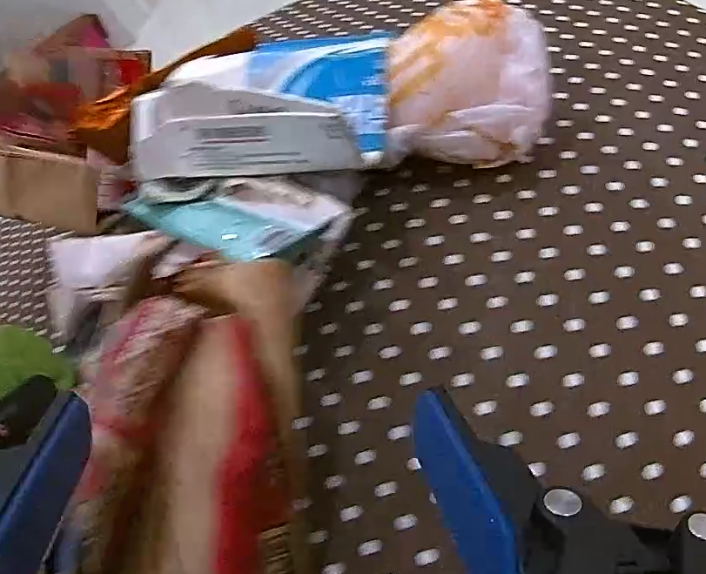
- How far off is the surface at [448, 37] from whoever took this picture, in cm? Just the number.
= 20.5
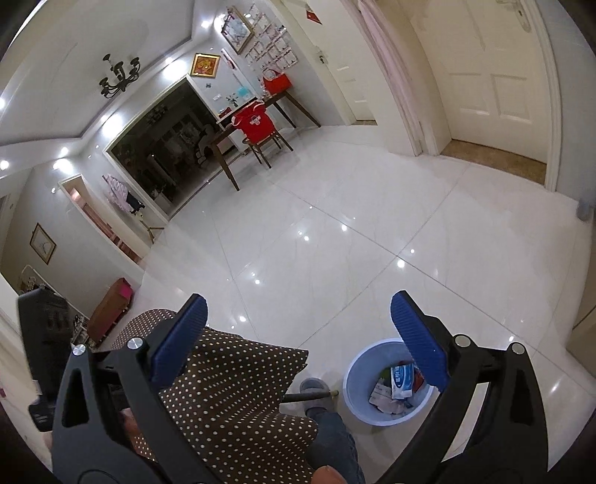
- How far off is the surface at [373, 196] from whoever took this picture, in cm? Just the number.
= 141.6
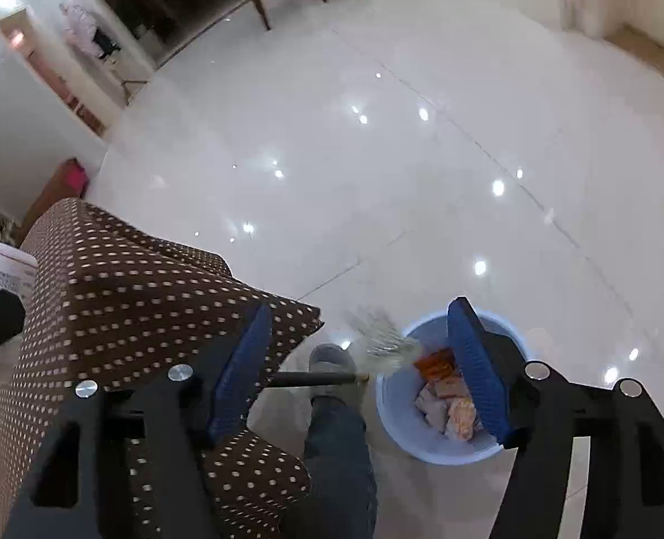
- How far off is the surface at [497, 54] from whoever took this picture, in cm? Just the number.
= 105.1
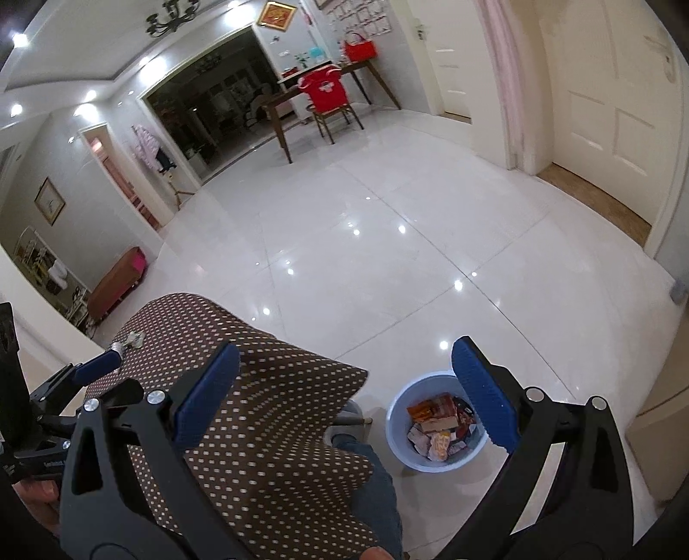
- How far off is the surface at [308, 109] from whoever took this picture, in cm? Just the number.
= 251.7
